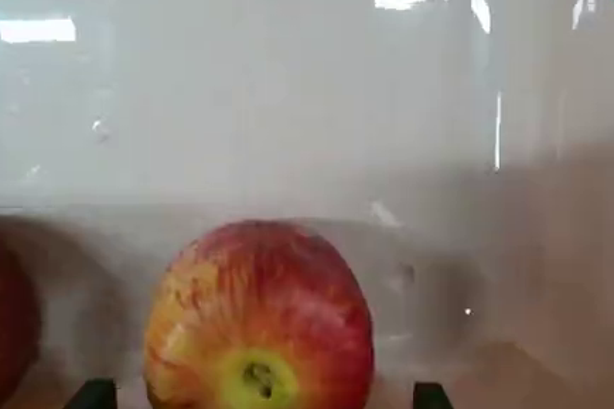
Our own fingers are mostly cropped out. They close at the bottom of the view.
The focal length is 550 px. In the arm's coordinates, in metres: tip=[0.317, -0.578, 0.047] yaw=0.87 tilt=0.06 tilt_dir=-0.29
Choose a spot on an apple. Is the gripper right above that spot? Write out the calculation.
Apple: at (258, 338)
Spot straight below the gripper: (267, 393)
Offset right in the image: about -0.001 m
Offset up in the image: about 0.024 m
Image right, in the arm's axes = (cos(yaw), sin(yaw)) = (cos(0.87), sin(0.87)) = (0.645, 0.764)
Image up, in the arm's axes = (-sin(yaw), cos(yaw)) = (-0.764, 0.645)
Move = offset right * image right + offset up * image up = -0.001 * (0.645, 0.764) + 0.024 * (-0.764, 0.645) = (-0.019, 0.015) m
New position = tip + move = (0.317, -0.578) + (-0.019, 0.015) = (0.298, -0.563) m
Length of the move = sqrt((-0.019)^2 + 0.015^2) = 0.024 m
Lined up (within 0.02 m)? 0.024 >= 0.02, so no
